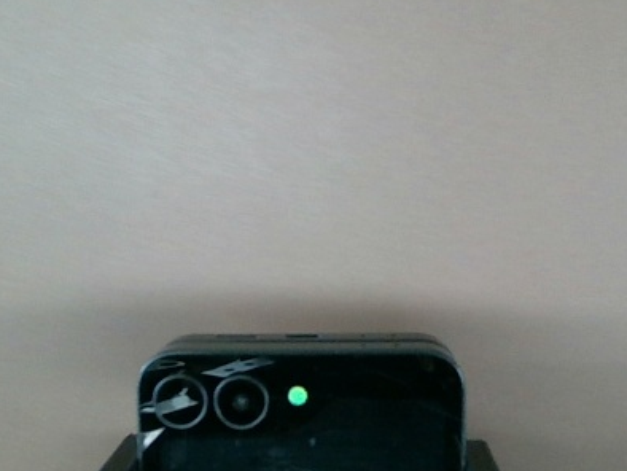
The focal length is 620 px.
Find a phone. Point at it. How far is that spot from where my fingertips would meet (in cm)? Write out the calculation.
Where the fingertips would meet: at (306, 461), depth ~ 16.4 cm
Phone: at (303, 455), depth ~ 13.0 cm
Forward = object depth - fingertip depth = 13.0 - 16.4 = -3.4 cm
Right of the fingertips ~ 0.1 cm
Down from the fingertips ~ -1.4 cm
Distance = sqrt(forward**2 + right**2 + down**2) = sqrt((-3.4)**2 + 0.1**2 + (-1.4)**2) = 3.7 cm
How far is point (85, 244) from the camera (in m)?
0.220
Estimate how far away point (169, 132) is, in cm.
22.2
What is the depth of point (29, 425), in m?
0.220
